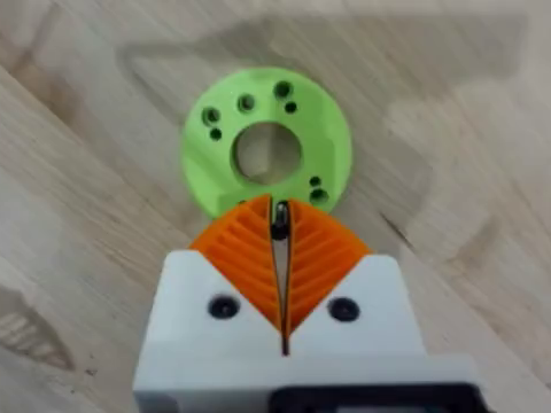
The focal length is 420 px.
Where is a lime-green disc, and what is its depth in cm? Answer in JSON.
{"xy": [261, 95], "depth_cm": 20.5}
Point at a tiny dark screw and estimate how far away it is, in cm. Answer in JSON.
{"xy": [223, 304], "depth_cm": 14.6}
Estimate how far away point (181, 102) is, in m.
0.226
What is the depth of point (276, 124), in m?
0.227
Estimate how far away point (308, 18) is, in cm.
21.4
